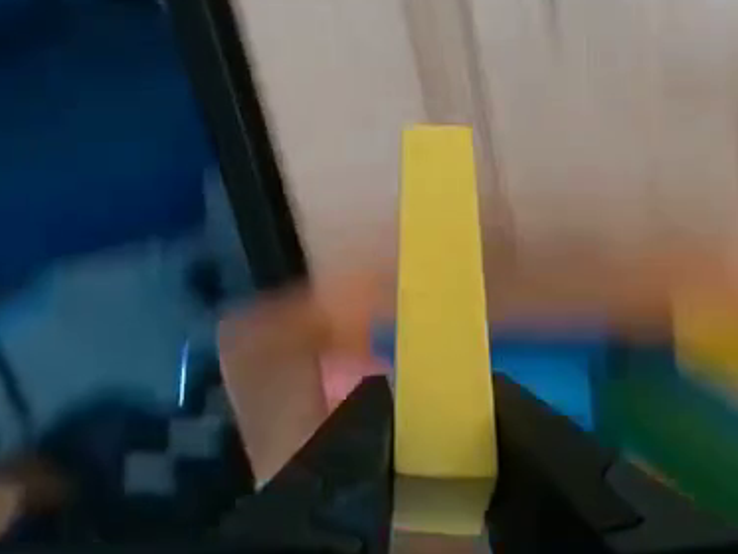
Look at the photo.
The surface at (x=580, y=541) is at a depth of 64 millimetres.
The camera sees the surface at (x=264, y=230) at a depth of 283 millimetres.
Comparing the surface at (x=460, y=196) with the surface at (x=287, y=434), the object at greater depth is the surface at (x=287, y=434).
